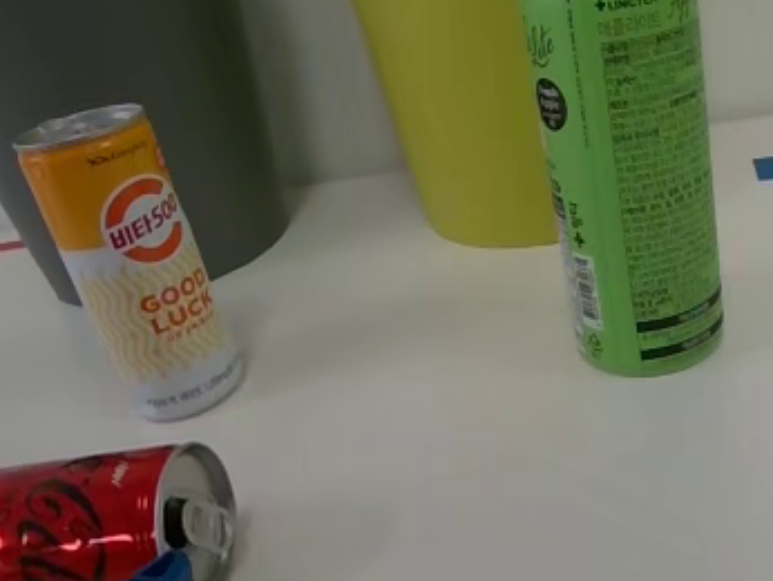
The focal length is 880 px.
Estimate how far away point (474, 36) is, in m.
0.436
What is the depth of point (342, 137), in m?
0.658
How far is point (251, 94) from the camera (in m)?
0.551
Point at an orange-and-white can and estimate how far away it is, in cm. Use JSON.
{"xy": [130, 262], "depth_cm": 36.2}
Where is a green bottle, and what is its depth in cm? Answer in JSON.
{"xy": [622, 119], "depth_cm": 30.8}
